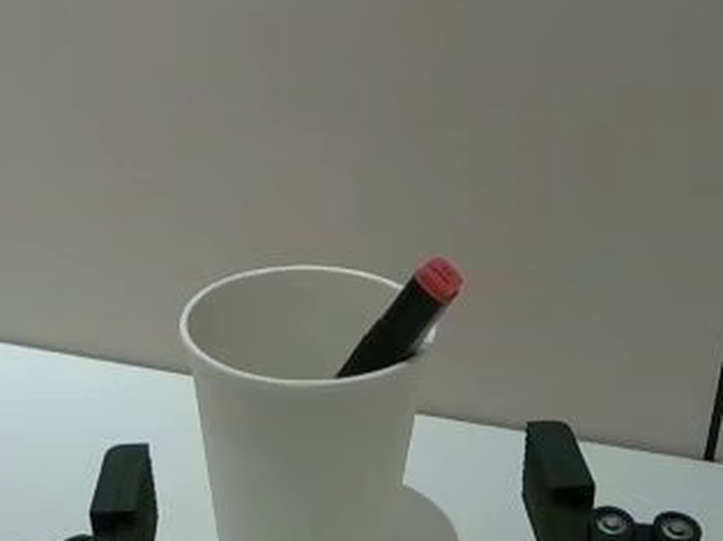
### am i right that the cup at <305, 450> is further from camera than the surface at <226, 348>
Answer yes or no.
no

### Of the surface at <537, 130> and the surface at <307, 443>, which lies nearer to the camera?
the surface at <307, 443>

### Report the point-to-point distance between the cup at <305, 450> and the surface at <226, 348>. In cm, please.
7.1 centimeters

### depth of the surface at <28, 256>
In cm, please.
48.2 centimeters

### what depth is the surface at <300, 454> at
In cm, please.
28.1 centimeters

